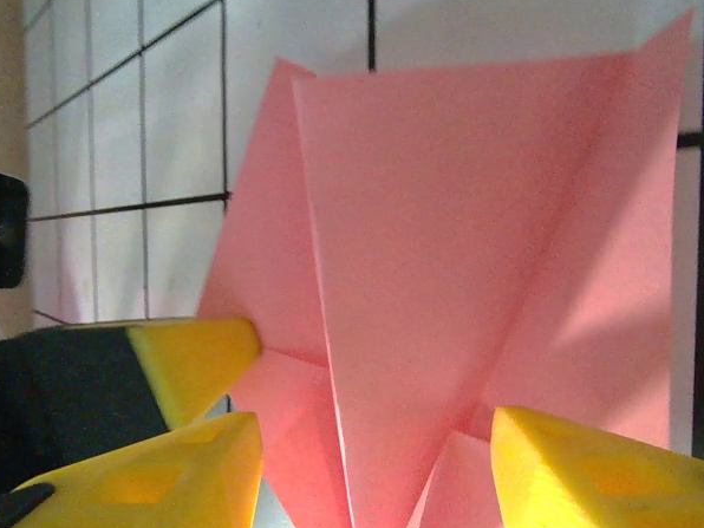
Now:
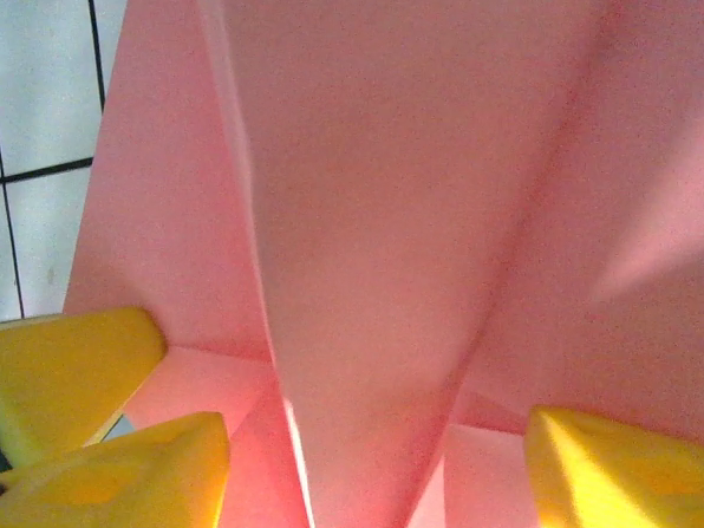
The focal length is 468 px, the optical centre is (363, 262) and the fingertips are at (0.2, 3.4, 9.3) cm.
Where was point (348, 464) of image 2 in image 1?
[378, 455]
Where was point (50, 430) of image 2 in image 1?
[186, 399]
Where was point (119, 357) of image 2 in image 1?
[229, 354]
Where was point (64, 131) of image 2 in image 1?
[194, 173]
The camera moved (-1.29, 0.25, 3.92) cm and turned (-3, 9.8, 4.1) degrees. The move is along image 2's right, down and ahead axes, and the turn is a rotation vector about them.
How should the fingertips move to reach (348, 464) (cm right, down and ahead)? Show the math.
Match in image 1: (378, 455)
Lens distortion: small
With the camera's turn undone = (378, 455) rotated by (3, -9.8, -4.1) degrees = (311, 429)
Parallax in x = 311 - 348 = -37 px
Pixels from centre = 311 - 363 = -52 px
Depth = (focal length × move right - pixels from centre × move ahead) / parallax = (468 × (-1.29) - (-52) × 3.92) / (-37) = (-603.72 - (-203.84)) / (-37) = -399.88 / (-37) = 10.8 cm
Right of the camera = (x - centre x) × depth / focal length = (348 - 363) × 10.8 / 468 = -0.3 cm
Down from the camera = (y - centre y) × depth / focal length = (464 - 262) × 10.8 / 468 = 4.7 cm
From the fingertips = (right, down, depth) - fingertips = (-0.3, 4.7, 10.8) - (0.2, 3.4, 9.3) = (-0.5, 1.3, 1.5) cm
Would the fingertips close on that exact spot? maybe
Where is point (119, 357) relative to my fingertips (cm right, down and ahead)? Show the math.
Match in image 1: (229, 354)
Lens distortion: too large to triangulate
Depth by eye ≈ 10.9 cm
Right of the camera = (x - centre x) × depth / focal length = (119 - 363) × 10.9 / 468 = -5.7 cm
Down from the camera = (y - centre y) × depth / focal length = (357 - 262) × 10.9 / 468 = 2.2 cm
From the fingertips = (right, down, depth) - fingertips = (-5.7, 2.2, 10.9) - (0.2, 3.4, 9.3) = (-5.9, -1.2, 1.6) cm
Would the fingertips close on that exact spot? no
